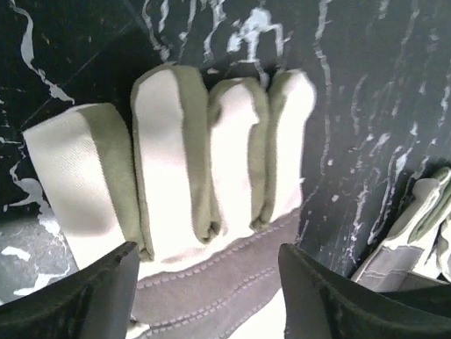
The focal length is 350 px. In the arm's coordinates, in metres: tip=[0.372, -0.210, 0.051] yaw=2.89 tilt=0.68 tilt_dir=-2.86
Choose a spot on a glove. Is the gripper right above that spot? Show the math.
Glove: at (200, 186)
Going straight down, the gripper lands at: (180, 223)
Offset right in the image ≈ 0.011 m
Offset up in the image ≈ 0.017 m
Image right, in the arm's axes = (cos(yaw), sin(yaw)) = (cos(2.89), sin(2.89)) = (-0.969, 0.249)
Image up, in the arm's axes = (-sin(yaw), cos(yaw)) = (-0.249, -0.969)
Move = offset right × image right + offset up × image up = 0.011 × (-0.969, 0.249) + 0.017 × (-0.249, -0.969) = (-0.015, -0.014) m
New position = tip + move = (0.372, -0.210) + (-0.015, -0.014) = (0.357, -0.224) m
Distance to move = √((-0.015)² + (-0.014)²) = 0.021 m
Lined up (within 0.02 m)? 0.021 ≥ 0.02, so no
